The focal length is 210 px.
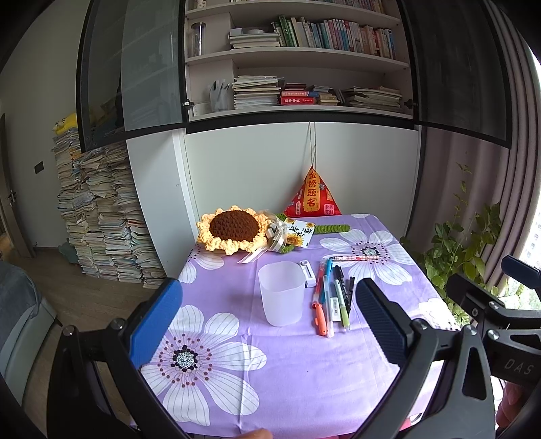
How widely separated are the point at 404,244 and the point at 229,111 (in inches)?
35.15

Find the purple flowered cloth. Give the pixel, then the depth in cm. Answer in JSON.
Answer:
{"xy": [304, 365], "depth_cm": 25.8}

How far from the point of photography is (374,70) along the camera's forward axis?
0.792 metres

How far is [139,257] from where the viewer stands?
101.9 cm

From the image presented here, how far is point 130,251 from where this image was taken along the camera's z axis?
1.011 metres

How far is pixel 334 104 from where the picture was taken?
2.511 ft

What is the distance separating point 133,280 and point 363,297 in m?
1.446

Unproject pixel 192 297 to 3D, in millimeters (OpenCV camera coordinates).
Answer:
(-168, 163, 397)

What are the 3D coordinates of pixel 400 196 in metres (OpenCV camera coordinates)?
(0.639, -0.118, 0.883)

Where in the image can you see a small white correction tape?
[308,273]

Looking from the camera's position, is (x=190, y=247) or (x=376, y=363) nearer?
(x=376, y=363)

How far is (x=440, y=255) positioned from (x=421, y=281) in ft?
0.879

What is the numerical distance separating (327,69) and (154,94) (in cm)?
86.8

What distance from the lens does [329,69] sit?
0.874 metres

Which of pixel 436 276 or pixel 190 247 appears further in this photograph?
pixel 190 247

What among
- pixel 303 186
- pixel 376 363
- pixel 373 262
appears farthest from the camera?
pixel 303 186

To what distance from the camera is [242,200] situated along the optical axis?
2.864 ft

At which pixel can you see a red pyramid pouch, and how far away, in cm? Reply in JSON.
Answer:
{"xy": [313, 198], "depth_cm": 72.9}

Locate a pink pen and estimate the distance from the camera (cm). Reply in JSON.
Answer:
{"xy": [355, 258], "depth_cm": 47.0}

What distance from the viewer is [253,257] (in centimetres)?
49.0

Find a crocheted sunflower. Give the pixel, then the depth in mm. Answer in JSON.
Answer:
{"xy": [233, 233], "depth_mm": 514}

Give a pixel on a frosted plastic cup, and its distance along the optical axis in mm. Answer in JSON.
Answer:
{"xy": [281, 293], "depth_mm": 288}

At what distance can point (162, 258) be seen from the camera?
93.1 cm
